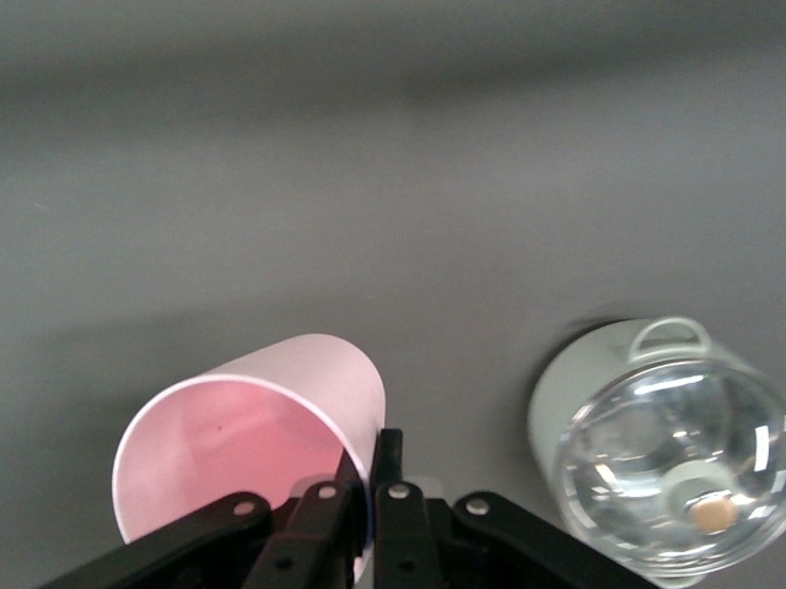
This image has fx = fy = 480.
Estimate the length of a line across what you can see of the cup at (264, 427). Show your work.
Actual size ≈ 10.0 cm
Edge pixels: (113, 469), (385, 395)
Size in pixels = sqrt((385 - 113)^2 + (469 - 395)^2) = 282 px
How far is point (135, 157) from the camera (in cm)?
53.6
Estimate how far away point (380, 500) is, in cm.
11.5
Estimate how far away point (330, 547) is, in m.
0.094
